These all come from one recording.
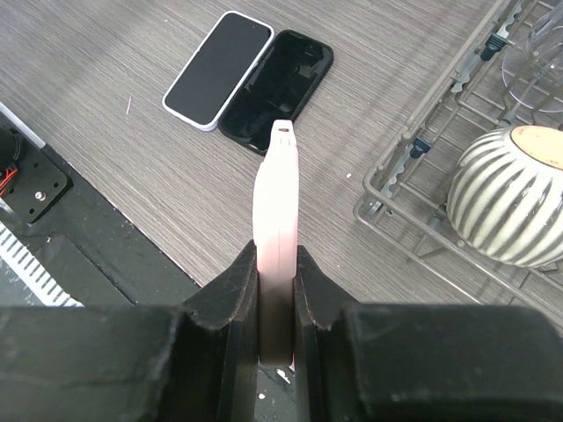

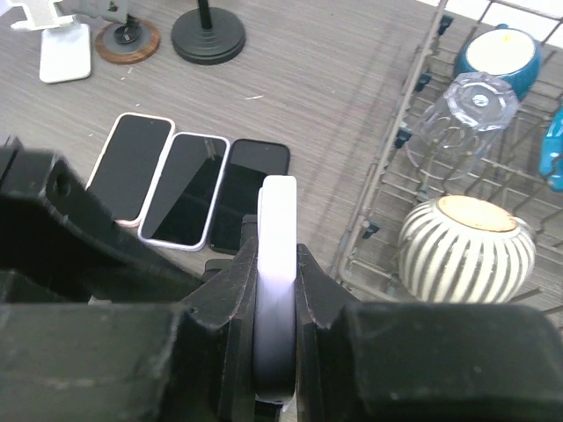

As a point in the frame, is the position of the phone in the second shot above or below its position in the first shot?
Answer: Below.
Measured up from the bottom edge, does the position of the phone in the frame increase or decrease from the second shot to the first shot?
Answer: Increase.
